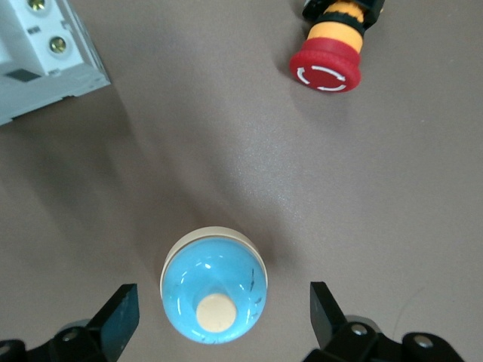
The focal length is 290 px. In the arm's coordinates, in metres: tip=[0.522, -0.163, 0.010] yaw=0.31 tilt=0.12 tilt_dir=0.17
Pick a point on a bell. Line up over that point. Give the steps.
Bell: at (214, 296)
Spot straight below the gripper: (223, 288)
Offset right in the image: about -0.005 m
Offset up in the image: about 0.006 m, after correcting for the viewing angle (in raw pixels, the point is below the landing spot)
Image right, in the arm's axes = (cos(yaw), sin(yaw)) = (cos(0.31), sin(0.31)) = (0.952, 0.305)
Image up, in the arm's axes = (-sin(yaw), cos(yaw)) = (-0.305, 0.952)
Move = offset right * image right + offset up * image up = -0.005 * (0.952, 0.305) + 0.006 * (-0.305, 0.952) = (-0.007, 0.004) m
New position = tip + move = (0.522, -0.163) + (-0.007, 0.004) = (0.515, -0.159) m
Length of the move = sqrt((-0.007)^2 + 0.004^2) = 0.008 m
Lined up before the move (within 0.02 m)? 0.008 < 0.02, so yes
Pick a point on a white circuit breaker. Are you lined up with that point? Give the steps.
White circuit breaker: at (44, 60)
Spot straight below the gripper: (223, 288)
Offset right in the image: about -0.071 m
Offset up in the image: about 0.115 m
Image right, in the arm's axes = (cos(yaw), sin(yaw)) = (cos(0.31), sin(0.31)) = (0.952, 0.305)
Image up, in the arm's axes = (-sin(yaw), cos(yaw)) = (-0.305, 0.952)
Move = offset right * image right + offset up * image up = -0.071 * (0.952, 0.305) + 0.115 * (-0.305, 0.952) = (-0.103, 0.088) m
New position = tip + move = (0.522, -0.163) + (-0.103, 0.088) = (0.419, -0.075) m
Length of the move = sqrt((-0.103)^2 + 0.088^2) = 0.135 m
Lined up (within 0.02 m)? 0.135 >= 0.02, so no
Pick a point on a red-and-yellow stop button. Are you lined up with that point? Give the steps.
Red-and-yellow stop button: at (329, 65)
Spot straight below the gripper: (223, 288)
Offset right in the image: about 0.054 m
Offset up in the image: about 0.118 m
Image right, in the arm's axes = (cos(yaw), sin(yaw)) = (cos(0.31), sin(0.31)) = (0.952, 0.305)
Image up, in the arm's axes = (-sin(yaw), cos(yaw)) = (-0.305, 0.952)
Move = offset right * image right + offset up * image up = 0.054 * (0.952, 0.305) + 0.118 * (-0.305, 0.952) = (0.015, 0.129) m
New position = tip + move = (0.522, -0.163) + (0.015, 0.129) = (0.537, -0.034) m
Length of the move = sqrt(0.015^2 + 0.129^2) = 0.130 m
Lined up (within 0.02 m)? 0.130 >= 0.02, so no
